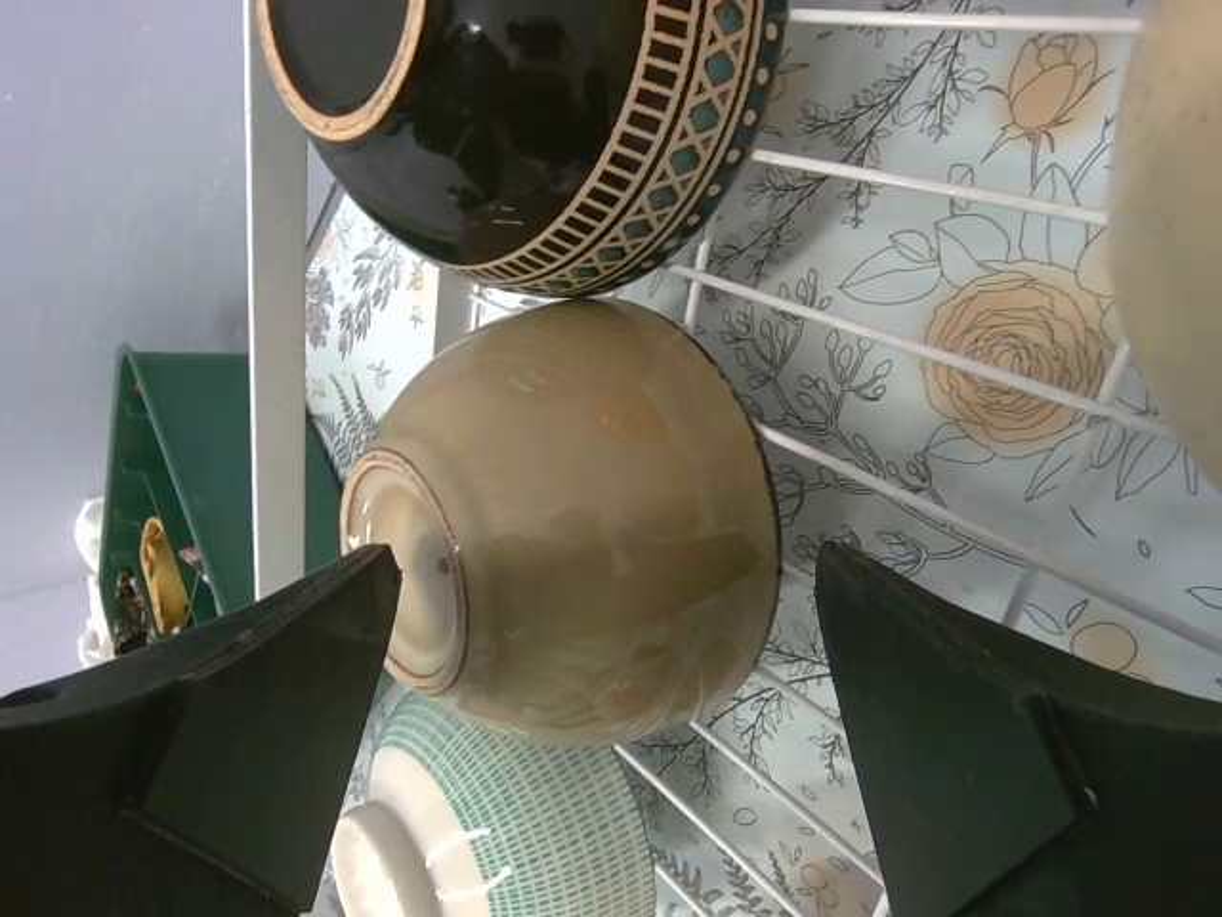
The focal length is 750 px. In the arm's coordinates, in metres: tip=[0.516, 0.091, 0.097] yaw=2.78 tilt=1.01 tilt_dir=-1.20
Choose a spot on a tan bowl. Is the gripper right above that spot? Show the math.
Tan bowl: at (575, 518)
Where the gripper would land: (604, 563)
Offset right in the image ≈ 0.001 m
Offset up in the image ≈ 0.010 m
Image right, in the arm's axes = (cos(yaw), sin(yaw)) = (cos(2.78), sin(2.78)) = (-0.935, 0.354)
Image up, in the arm's axes = (-sin(yaw), cos(yaw)) = (-0.354, -0.935)
Move = offset right · image right + offset up · image up = 0.001 · (-0.935, 0.354) + 0.010 · (-0.354, -0.935) = (-0.004, -0.009) m
Target = tip + move = (0.516, 0.091) + (-0.004, -0.009) = (0.512, 0.082) m
Length of the move = √((-0.004)² + (-0.009)²) = 0.010 m
Lined up (within 0.02 m)? 0.010 < 0.02, so yes
